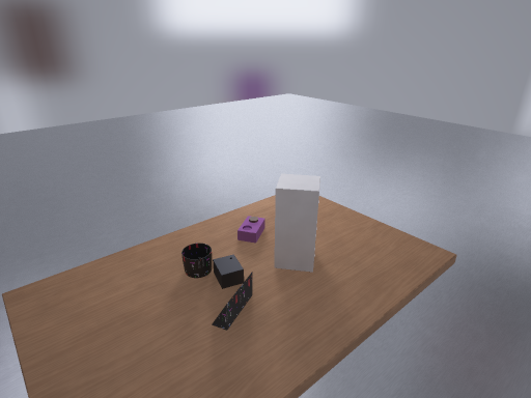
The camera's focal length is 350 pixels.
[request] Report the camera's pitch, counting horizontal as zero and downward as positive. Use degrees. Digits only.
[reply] 26
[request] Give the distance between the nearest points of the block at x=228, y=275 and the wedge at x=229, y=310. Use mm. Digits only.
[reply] 19
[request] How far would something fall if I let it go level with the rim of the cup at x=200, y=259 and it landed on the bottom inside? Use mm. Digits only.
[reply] 49
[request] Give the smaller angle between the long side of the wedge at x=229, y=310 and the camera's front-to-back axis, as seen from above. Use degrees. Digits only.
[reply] 24
